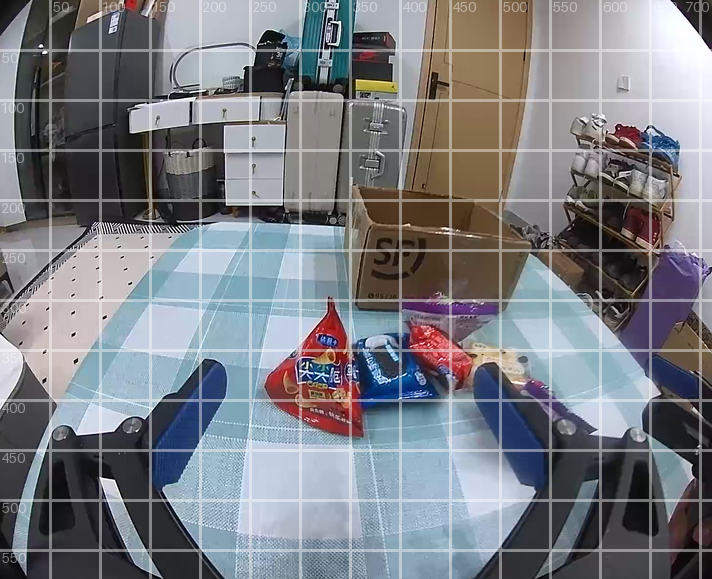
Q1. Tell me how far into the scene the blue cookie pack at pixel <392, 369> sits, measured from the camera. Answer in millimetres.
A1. 295 millimeters

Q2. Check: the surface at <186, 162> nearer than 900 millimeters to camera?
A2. no

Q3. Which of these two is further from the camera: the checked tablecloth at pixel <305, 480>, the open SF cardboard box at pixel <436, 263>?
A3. the open SF cardboard box

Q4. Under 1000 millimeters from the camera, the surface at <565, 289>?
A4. yes

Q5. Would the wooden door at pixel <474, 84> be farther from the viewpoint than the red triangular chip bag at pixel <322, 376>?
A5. yes

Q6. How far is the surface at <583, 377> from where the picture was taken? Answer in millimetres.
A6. 333 millimeters

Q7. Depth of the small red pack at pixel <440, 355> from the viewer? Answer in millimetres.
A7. 288 millimeters

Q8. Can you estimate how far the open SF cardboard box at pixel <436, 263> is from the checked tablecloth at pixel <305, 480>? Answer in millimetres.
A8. 300 millimeters

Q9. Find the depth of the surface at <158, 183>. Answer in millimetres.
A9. 2050 millimeters

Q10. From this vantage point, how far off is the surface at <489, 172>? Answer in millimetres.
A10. 2616 millimeters

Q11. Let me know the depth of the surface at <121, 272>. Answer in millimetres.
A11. 1382 millimeters

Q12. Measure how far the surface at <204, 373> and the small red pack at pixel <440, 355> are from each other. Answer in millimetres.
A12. 242 millimeters

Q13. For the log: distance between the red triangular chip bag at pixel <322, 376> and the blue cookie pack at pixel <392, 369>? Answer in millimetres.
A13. 81 millimeters

